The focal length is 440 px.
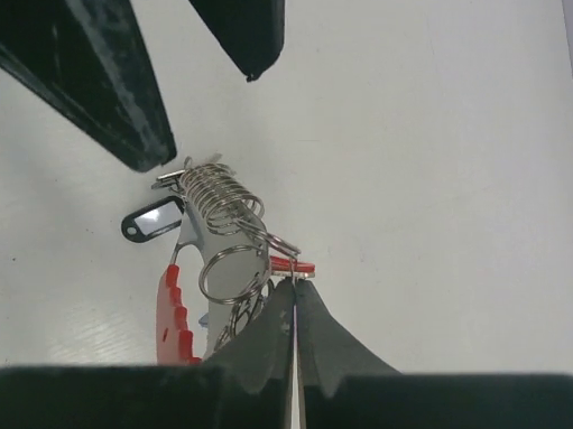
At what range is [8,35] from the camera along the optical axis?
7.2cm

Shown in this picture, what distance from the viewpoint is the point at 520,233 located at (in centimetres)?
50.7

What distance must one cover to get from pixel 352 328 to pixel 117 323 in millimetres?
198

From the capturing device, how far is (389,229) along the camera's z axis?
0.409 meters

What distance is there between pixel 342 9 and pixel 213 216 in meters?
0.294

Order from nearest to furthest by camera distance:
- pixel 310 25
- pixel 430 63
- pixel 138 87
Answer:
pixel 138 87 < pixel 310 25 < pixel 430 63

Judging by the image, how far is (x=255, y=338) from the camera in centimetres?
9.2

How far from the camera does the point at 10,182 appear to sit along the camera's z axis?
265 millimetres

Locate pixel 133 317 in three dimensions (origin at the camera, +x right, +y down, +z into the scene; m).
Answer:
(-0.103, 0.070, 0.295)

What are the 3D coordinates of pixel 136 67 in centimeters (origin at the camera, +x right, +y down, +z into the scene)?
(-2.3, -2.2, 6.9)

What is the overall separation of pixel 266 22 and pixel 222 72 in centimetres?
24.5

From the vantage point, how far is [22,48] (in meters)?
0.073

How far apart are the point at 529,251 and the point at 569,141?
0.163 meters

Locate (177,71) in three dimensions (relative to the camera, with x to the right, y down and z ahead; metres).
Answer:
(-0.077, -0.101, 0.317)

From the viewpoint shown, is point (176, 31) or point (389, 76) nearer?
point (176, 31)

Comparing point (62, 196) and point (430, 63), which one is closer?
point (62, 196)

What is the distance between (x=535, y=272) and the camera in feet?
1.706

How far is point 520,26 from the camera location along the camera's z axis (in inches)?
20.20

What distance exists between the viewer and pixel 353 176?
38.9 centimetres

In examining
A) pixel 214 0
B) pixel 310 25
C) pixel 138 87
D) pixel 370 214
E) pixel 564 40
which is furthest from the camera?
pixel 564 40

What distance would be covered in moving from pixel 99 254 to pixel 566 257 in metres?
0.557

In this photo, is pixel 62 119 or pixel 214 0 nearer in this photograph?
pixel 214 0

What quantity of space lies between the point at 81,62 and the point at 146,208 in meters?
0.241
